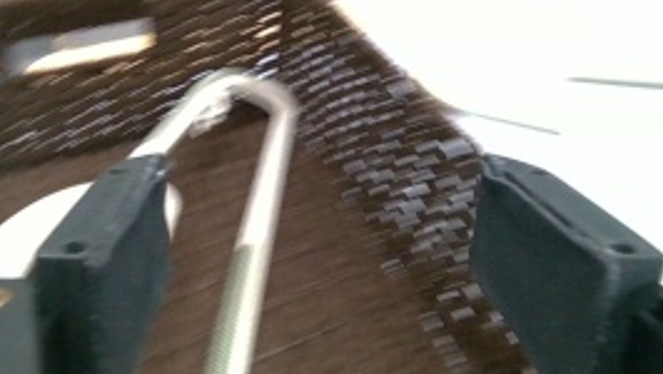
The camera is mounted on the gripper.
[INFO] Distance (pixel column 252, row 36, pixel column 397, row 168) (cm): 14.7
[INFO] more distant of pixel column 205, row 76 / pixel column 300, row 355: pixel column 205, row 76
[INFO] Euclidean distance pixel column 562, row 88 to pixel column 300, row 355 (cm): 33.0
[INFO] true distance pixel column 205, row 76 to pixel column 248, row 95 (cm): 3.5
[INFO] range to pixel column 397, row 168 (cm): 28.4
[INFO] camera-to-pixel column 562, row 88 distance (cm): 47.4
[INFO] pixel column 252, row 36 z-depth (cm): 35.9
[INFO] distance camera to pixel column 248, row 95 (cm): 38.2
